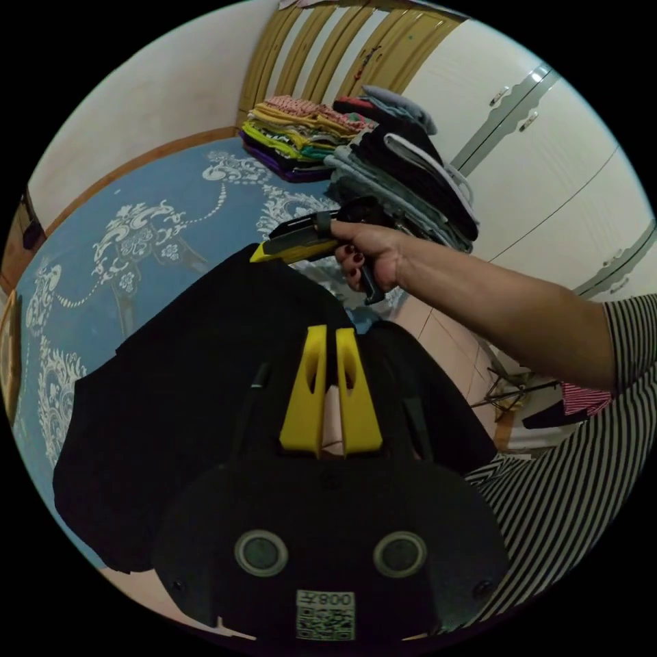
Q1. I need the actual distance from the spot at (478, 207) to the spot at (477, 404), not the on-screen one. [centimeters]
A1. 186.6 centimeters

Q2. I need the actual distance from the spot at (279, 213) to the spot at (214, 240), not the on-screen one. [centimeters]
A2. 22.7 centimeters

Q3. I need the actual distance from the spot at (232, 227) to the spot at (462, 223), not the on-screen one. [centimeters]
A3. 67.2 centimeters

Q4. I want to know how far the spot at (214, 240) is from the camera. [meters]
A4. 0.426 meters

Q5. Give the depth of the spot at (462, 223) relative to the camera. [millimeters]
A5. 428 millimeters

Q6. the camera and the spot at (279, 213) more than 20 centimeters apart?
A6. yes

